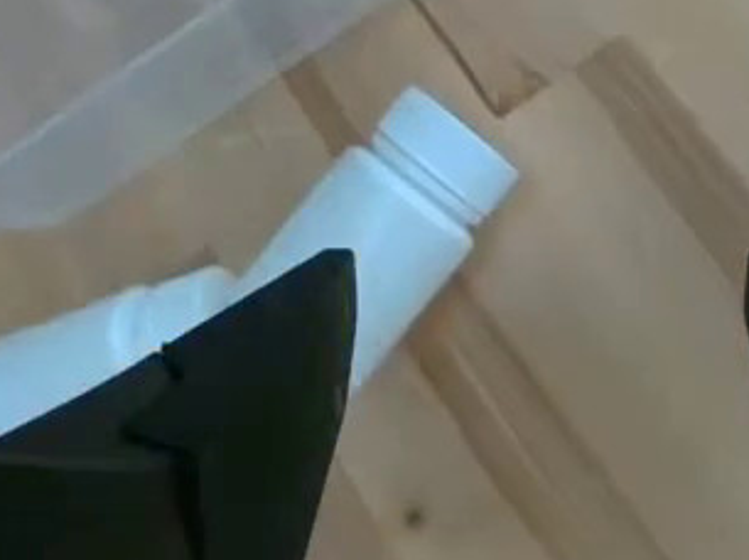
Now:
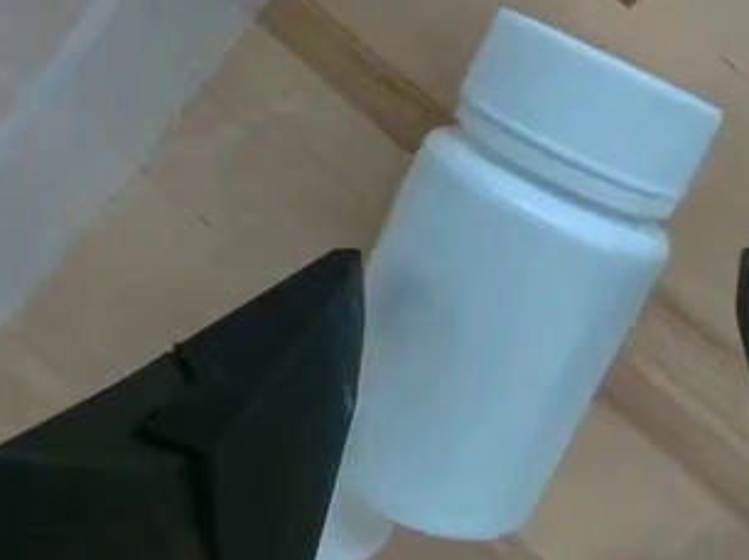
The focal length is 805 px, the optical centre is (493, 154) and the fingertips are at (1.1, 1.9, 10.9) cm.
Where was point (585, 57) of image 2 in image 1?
[448, 120]
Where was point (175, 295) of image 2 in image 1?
[175, 230]
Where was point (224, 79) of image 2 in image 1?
[250, 105]
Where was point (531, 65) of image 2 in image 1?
[419, 117]
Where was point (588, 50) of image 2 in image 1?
[451, 117]
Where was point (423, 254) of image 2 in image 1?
[326, 209]
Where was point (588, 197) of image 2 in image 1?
[427, 190]
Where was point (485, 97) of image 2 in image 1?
[390, 129]
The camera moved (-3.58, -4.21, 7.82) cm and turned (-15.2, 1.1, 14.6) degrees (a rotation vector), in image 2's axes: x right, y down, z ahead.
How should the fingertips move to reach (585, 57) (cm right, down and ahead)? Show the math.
Same point in image 1: (448, 120)
Lens distortion: small
Without the rotation = (448, 120) rotated by (15.2, -1.1, -14.6) degrees = (395, -84)
Disparity in x = 395 − 585 = -190 px
Pixels from centre = 395 − 493 = -98 px
Depth = (focal length × move right − pixels from centre × move ahead) / disparity = (805 × (-3.58) − (-98) × 7.82) / (-190) = (-2881.9 − (-766.36)) / (-190) = -2115.54 / (-190) = 11.1 cm
Right of the camera = (x − centre x) × depth / focal length = (585 − 493) × 11.1 / 805 = 1.3 cm
Down from the camera = (y − centre y) × depth / focal length = (57 − 154) × 11.1 / 805 = -1.3 cm
Offset = (right, down, depth) − fingertips = (1.3, -1.3, 11.1) − (1.1, 1.9, 10.9) = (0.2, -3.2, 0.2) cm
Would closing now pinch that exact spot? no
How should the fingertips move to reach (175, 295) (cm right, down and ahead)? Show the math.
Same point in image 1: (175, 230)
Lens distortion: small
Without the rotation = (175, 230) rotated by (15.2, -1.1, -14.6) degrees = (161, 98)
Disparity in y = 98 − 295 = -197 px
Pixels from centre = 98 − 154 = -56 px
Depth = (focal length × move down − pixels from centre × move ahead) / disparity = (805 × (-4.21) − (-56) × 7.82) / (-197) = (-3389.05 − (-437.92)) / (-197) = -2951.13 / (-197) = 15.0 cm
Right of the camera = (x − centre x) × depth / focal length = (175 − 493) × 15.0 / 805 = -5.9 cm
Down from the camera = (y − centre y) × depth / focal length = (295 − 154) × 15.0 / 805 = 2.6 cm
Offset = (right, down, depth) − fingertips = (-5.9, 2.6, 15.0) − (1.1, 1.9, 10.9) = (-7.0, 0.7, 4.1) cm
Would closing now pinch that exact spot? no
